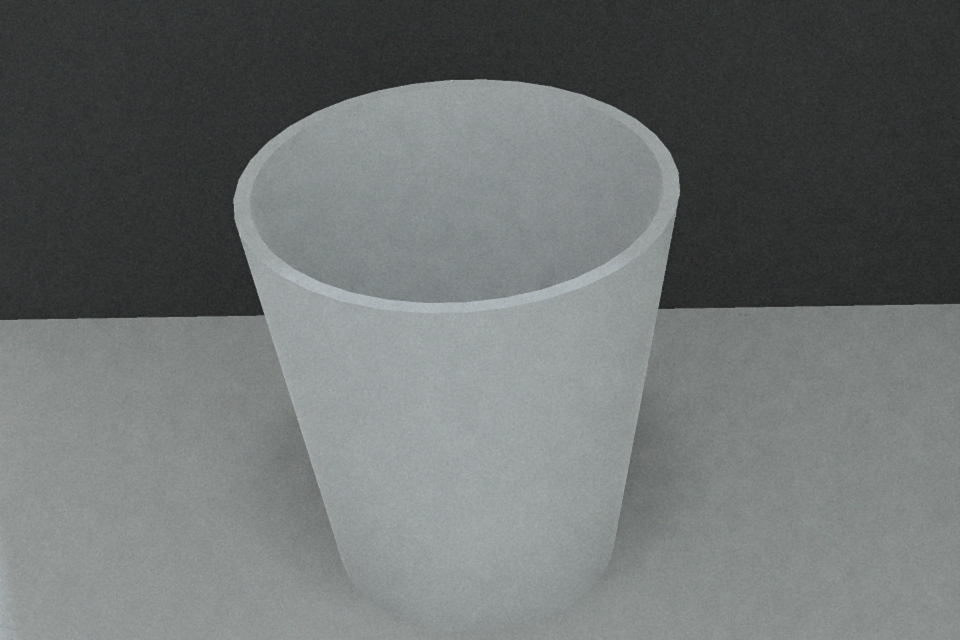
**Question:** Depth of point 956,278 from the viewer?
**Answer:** ~475 mm

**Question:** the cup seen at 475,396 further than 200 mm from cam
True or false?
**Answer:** true

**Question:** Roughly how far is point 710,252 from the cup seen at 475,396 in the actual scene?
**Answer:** ~141 mm

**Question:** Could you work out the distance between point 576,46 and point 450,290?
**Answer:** ~66 mm

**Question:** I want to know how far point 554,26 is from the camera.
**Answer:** ~439 mm

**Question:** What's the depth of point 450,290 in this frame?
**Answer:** ~419 mm

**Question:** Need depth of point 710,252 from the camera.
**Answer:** ~473 mm

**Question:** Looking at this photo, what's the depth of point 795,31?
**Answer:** ~438 mm

